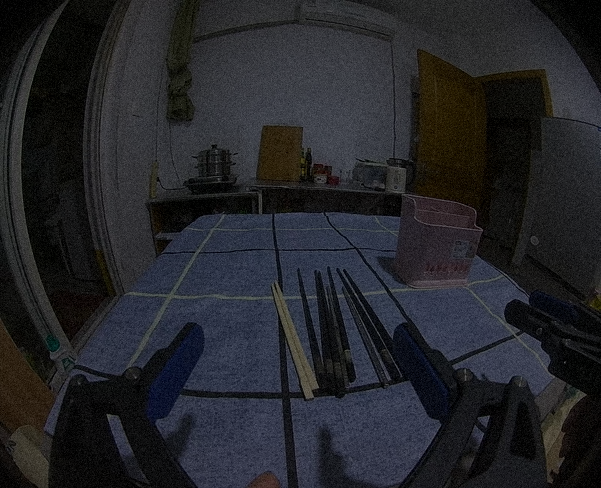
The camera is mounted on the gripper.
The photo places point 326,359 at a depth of 21.1 centimetres.
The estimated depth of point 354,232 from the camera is 58.5 centimetres.
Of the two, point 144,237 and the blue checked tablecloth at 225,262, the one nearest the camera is the blue checked tablecloth at 225,262.
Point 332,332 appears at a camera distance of 25.0 centimetres.
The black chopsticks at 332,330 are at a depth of 25.2 centimetres.
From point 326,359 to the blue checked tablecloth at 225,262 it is 26.0 centimetres.
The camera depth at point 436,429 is 12.7 centimetres.
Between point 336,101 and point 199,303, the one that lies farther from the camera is point 336,101.
